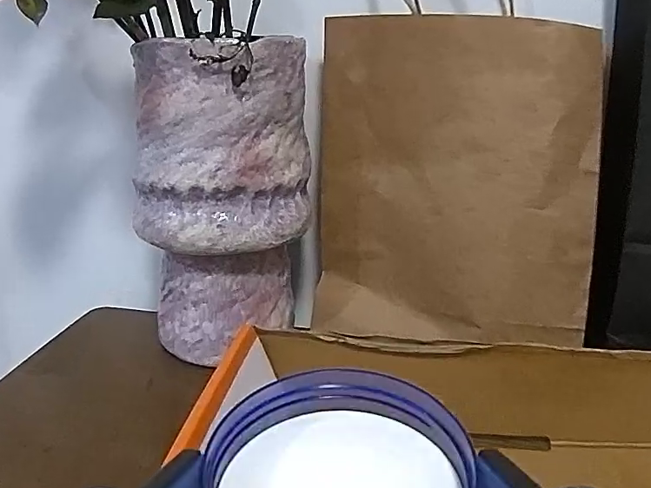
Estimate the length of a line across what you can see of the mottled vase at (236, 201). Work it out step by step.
Physical size ≈ 12.6 cm
Edge pixels: (136, 201), (309, 201)
Apparent size = 309 - 136 = 173 px
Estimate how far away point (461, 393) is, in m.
0.395
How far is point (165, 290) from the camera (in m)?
0.488
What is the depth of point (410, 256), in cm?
47.2
